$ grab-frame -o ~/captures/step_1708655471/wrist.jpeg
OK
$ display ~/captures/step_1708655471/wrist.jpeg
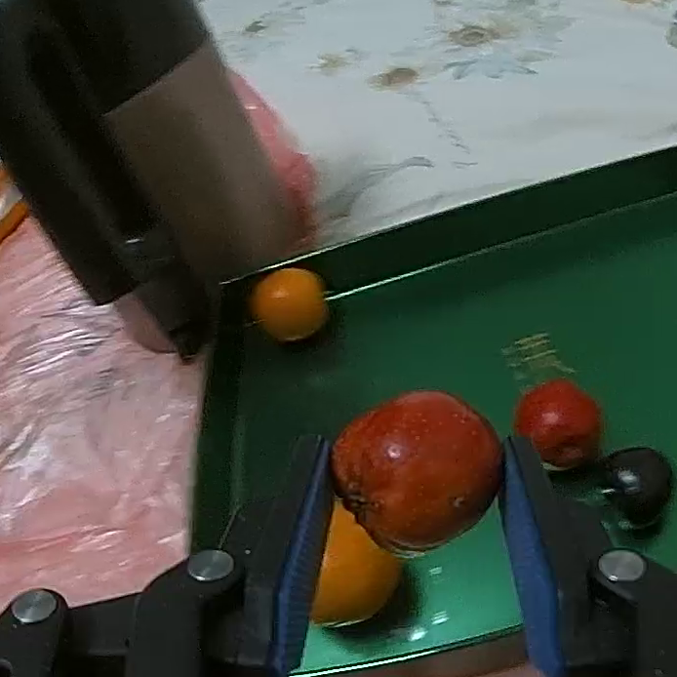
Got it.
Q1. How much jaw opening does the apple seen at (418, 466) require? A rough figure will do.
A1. 3 cm

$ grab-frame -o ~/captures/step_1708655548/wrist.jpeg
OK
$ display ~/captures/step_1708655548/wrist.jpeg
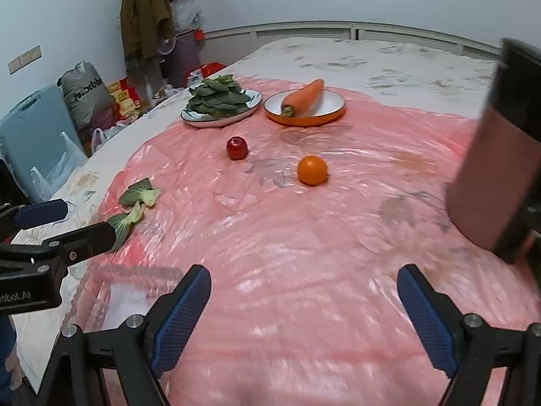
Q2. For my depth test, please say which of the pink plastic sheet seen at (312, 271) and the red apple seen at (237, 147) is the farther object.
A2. the red apple

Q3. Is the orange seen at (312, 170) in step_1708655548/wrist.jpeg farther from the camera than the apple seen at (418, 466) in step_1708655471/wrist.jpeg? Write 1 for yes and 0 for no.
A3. 1

